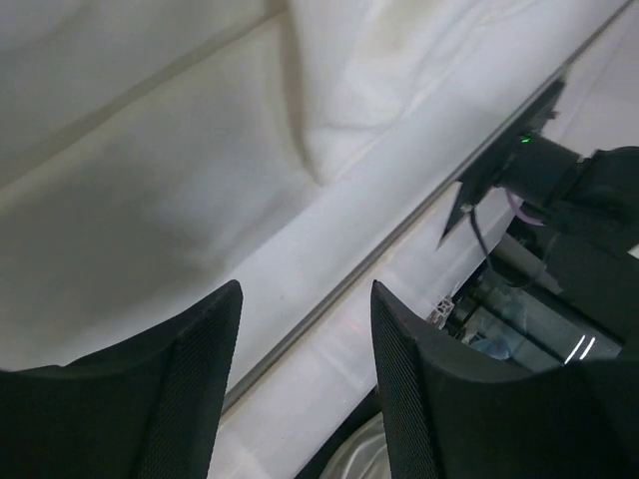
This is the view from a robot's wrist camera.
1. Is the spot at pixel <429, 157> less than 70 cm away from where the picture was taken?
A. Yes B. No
A. Yes
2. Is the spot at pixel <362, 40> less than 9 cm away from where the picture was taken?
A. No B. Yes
A. No
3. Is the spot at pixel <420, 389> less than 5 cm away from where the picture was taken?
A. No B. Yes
A. No
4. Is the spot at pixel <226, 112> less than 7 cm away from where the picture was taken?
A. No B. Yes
A. No
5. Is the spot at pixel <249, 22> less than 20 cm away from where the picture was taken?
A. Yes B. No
A. Yes
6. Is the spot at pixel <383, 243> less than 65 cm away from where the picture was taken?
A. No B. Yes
B. Yes
